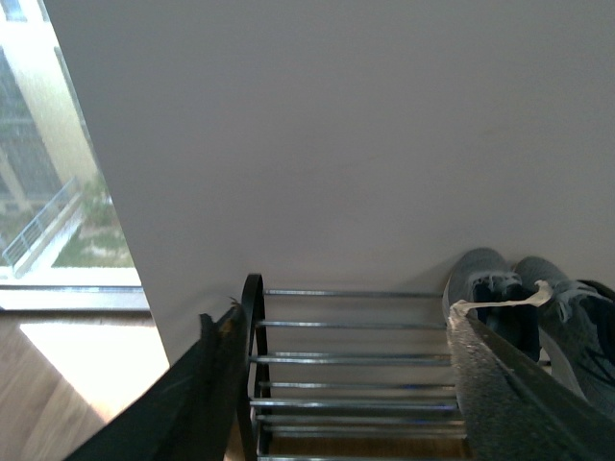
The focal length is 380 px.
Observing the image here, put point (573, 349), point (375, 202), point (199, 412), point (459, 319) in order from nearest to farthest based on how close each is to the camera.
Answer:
point (199, 412)
point (459, 319)
point (573, 349)
point (375, 202)

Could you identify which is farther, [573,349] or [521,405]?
[573,349]

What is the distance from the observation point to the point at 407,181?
0.484m

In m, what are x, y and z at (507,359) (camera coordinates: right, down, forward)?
(0.040, 0.025, 0.076)

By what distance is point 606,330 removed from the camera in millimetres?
356

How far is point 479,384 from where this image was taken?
0.081 metres

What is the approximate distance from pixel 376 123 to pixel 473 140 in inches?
4.69

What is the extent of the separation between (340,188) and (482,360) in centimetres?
42.3

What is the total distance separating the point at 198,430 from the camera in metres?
0.068

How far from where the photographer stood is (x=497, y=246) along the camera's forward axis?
0.536m

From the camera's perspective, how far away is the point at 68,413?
900 mm

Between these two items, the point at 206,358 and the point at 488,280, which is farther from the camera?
the point at 488,280

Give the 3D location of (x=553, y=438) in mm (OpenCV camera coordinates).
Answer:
(40, 33, 61)

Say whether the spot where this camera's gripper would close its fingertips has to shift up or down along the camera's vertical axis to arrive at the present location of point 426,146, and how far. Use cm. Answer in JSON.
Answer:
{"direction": "up", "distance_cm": 12.9}

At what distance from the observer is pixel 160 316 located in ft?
2.085

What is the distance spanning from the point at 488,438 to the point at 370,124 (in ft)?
1.335

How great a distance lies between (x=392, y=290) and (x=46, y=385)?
35.62 inches

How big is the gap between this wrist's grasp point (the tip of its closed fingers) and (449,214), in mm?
447

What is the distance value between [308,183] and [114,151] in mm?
243

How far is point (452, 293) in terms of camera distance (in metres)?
0.494

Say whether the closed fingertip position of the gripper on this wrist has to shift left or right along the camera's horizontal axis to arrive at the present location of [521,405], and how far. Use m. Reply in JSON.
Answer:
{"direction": "right", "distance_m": 0.030}

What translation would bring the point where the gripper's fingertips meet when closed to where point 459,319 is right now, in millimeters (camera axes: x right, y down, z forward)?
(27, -2, -11)

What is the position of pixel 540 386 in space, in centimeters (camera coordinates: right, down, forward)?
(4.3, 2.8, 7.0)

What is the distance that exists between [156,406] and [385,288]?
0.543m

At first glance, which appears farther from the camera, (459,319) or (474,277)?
(474,277)

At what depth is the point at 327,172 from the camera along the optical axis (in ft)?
1.580

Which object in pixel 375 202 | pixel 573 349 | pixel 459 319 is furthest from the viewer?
pixel 375 202
